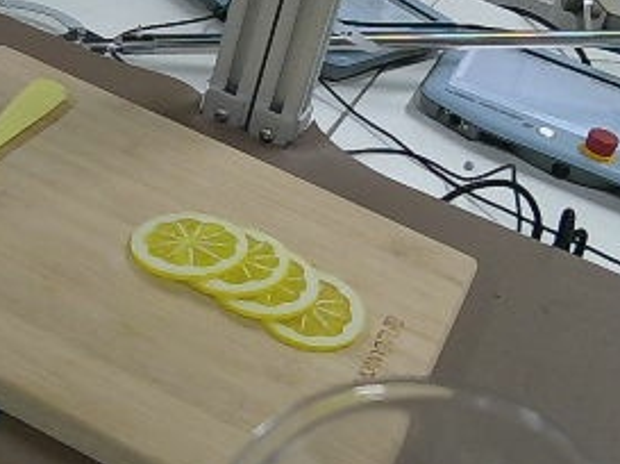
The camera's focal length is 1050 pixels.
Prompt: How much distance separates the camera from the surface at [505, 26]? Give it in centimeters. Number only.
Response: 122.5

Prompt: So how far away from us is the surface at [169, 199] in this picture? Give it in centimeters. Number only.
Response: 57.5

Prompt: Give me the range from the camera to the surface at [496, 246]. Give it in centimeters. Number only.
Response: 65.3

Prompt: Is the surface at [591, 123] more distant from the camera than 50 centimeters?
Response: yes

